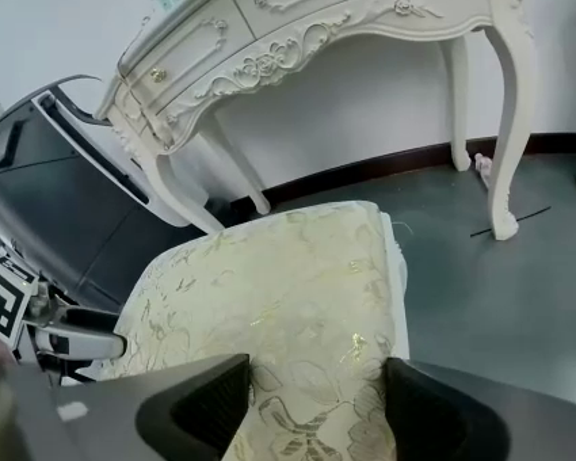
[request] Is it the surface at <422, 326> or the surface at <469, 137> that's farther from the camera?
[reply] surface at <469, 137>
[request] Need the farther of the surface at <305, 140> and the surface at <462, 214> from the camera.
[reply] surface at <305, 140>
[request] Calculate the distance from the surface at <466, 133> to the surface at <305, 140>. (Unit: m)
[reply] 0.652
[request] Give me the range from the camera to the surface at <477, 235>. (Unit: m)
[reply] 0.471
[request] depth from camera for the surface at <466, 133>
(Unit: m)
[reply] 0.597
